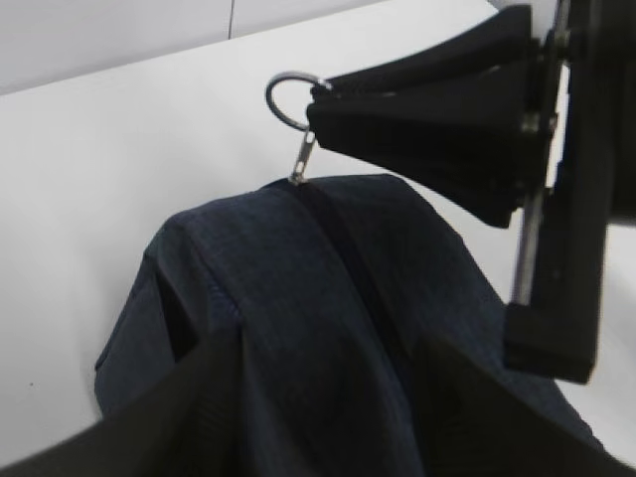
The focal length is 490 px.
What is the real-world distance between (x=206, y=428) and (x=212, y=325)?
0.048 metres

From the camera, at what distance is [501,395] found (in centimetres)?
8.7

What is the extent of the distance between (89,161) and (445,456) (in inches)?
14.01

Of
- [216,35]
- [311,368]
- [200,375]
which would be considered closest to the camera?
[200,375]

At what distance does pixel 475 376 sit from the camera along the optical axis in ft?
0.305

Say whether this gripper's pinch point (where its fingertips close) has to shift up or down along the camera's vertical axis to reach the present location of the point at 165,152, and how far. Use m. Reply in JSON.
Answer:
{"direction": "up", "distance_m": 0.092}

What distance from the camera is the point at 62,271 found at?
1.069 feet

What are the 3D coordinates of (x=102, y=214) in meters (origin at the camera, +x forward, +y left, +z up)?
(0.355, 0.155, 0.006)

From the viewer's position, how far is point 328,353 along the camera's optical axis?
0.132m

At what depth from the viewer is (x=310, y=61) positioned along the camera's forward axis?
502 mm

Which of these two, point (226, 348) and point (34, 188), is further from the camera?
point (34, 188)

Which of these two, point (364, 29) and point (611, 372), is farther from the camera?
point (364, 29)

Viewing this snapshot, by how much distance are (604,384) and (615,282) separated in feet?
0.331

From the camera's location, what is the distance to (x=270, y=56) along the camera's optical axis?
49.2 centimetres

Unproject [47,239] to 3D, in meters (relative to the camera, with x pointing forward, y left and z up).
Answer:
(0.336, 0.184, -0.012)

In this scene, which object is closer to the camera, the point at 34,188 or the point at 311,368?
the point at 311,368

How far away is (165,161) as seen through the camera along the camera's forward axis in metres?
0.392

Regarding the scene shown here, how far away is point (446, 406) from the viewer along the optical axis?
95 millimetres

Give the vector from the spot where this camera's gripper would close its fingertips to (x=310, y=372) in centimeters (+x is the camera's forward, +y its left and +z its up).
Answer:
(0.8, 0.5, -0.4)

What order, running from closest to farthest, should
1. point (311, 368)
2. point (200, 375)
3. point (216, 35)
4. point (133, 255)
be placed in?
point (200, 375) < point (311, 368) < point (133, 255) < point (216, 35)

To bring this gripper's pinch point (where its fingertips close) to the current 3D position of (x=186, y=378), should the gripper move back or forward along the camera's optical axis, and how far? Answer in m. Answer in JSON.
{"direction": "back", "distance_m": 0.031}

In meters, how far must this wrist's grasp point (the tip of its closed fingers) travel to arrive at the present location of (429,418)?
0.027

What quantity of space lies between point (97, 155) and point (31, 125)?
0.057 m

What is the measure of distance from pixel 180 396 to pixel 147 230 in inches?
11.45

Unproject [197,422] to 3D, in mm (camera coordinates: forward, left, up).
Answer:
(84, 20, -34)

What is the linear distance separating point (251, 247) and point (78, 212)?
255 millimetres

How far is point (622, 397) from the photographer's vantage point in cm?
37.5
